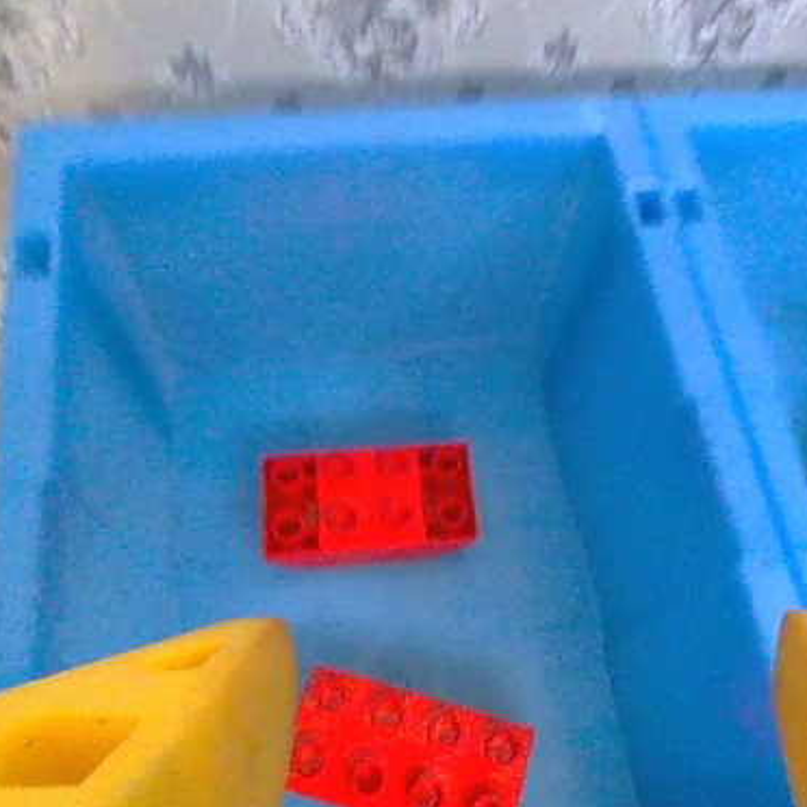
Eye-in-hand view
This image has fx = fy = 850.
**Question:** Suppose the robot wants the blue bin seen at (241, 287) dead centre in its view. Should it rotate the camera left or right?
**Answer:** left

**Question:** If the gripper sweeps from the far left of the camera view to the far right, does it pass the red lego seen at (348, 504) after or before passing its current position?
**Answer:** before

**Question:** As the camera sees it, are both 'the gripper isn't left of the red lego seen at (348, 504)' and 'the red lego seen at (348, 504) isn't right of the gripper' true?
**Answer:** yes

